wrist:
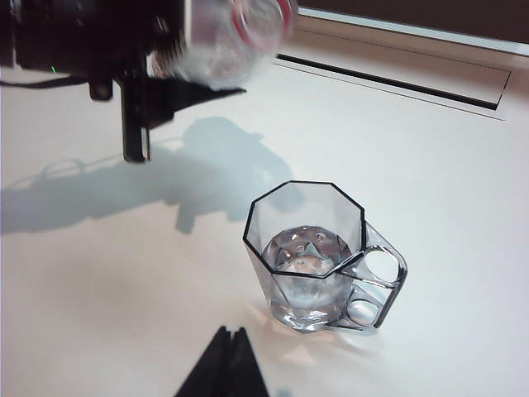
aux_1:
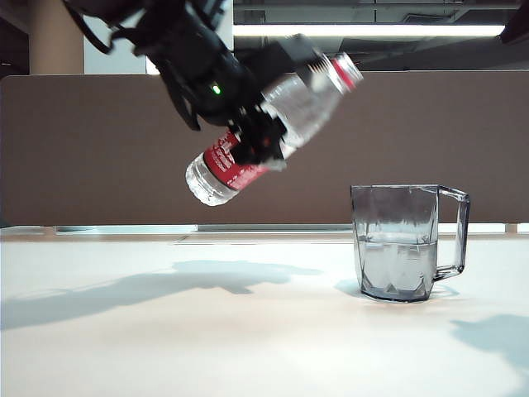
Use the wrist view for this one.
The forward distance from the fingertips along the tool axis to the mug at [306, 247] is 18.5 centimetres.
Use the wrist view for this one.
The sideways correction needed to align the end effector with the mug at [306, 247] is 3.6 centimetres right.
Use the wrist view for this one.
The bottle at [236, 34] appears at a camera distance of 19.4 centimetres.
